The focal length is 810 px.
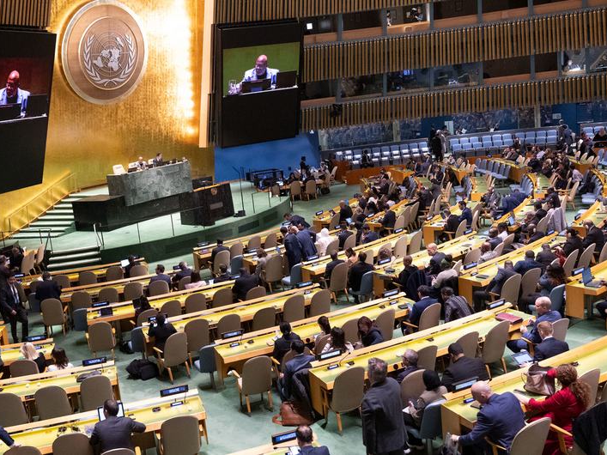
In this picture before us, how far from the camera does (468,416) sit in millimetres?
8139

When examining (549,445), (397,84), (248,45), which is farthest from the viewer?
(397,84)

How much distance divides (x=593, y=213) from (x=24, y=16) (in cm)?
1409

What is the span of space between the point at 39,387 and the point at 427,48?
24494mm

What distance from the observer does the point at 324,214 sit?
76.5ft

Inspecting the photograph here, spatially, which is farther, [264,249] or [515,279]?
[264,249]

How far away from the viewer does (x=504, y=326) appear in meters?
10.5

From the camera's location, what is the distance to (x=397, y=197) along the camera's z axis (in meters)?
24.2

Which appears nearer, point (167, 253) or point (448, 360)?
point (448, 360)

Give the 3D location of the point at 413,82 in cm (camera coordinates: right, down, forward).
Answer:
(445, -589, 3333)

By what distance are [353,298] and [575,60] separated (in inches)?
843

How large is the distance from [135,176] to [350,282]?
979cm

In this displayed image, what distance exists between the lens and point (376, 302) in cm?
1259

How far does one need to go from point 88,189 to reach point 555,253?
1706 cm

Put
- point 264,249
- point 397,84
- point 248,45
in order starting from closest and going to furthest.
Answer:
point 264,249
point 248,45
point 397,84

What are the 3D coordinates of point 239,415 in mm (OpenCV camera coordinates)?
(-823, 2427, 10390)

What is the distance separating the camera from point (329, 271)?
15.3m

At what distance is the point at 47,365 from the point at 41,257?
8613 mm

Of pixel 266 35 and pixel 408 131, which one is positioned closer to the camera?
pixel 266 35

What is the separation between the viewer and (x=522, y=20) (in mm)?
31283

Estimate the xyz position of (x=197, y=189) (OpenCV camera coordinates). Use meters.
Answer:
(-3.01, -1.09, 22.79)

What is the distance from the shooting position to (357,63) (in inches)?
1215

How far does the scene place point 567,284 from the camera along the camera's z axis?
12755 millimetres
